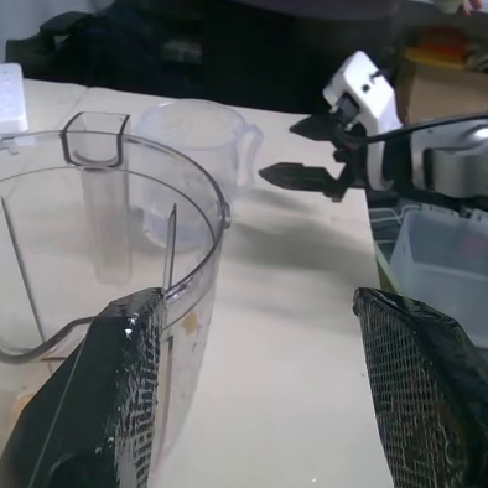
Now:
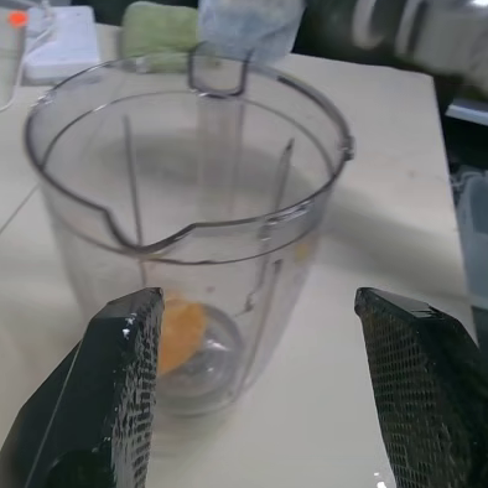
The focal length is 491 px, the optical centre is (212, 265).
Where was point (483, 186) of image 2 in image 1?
[420, 218]
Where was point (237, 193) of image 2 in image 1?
[131, 260]
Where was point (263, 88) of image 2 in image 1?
[140, 157]
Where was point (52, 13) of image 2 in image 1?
out of view
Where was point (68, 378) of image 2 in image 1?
on the gripper
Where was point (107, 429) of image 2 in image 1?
on the gripper
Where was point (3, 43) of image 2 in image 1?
out of view
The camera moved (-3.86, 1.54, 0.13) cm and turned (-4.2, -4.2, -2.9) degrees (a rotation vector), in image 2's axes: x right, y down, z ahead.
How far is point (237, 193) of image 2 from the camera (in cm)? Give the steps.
Same point in image 1: (131, 260)
Lens distortion: small
Corrected for the turn = (131, 260) rotated by (4.2, 4.2, 2.9) degrees = (169, 221)
Shift in x = 169 - 237 = -68 px
Pixels from centre = 169 - 212 = -43 px
Depth = (focal length * move right - pixels from centre * move ahead) / shift = (491 * (-3.86) - (-43) * 0.13) / (-68) = (-1895.26 - (-5.59)) / (-68) = -1889.67 / (-68) = 27.8 cm
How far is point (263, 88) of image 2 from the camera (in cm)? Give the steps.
Same point in image 1: (140, 157)
Lens distortion: small
Corrected for the turn = (140, 157) rotated by (4.2, 4.2, 2.9) degrees = (182, 117)
Shift in x = 182 - 263 = -81 px
Pixels from centre = 182 - 212 = -30 px
Depth = (focal length * move right - pixels from centre * move ahead) / shift = (491 * (-3.86) - (-30) * 0.13) / (-81) = (-1895.26 - (-3.9)) / (-81) = -1891.36 / (-81) = 23.4 cm
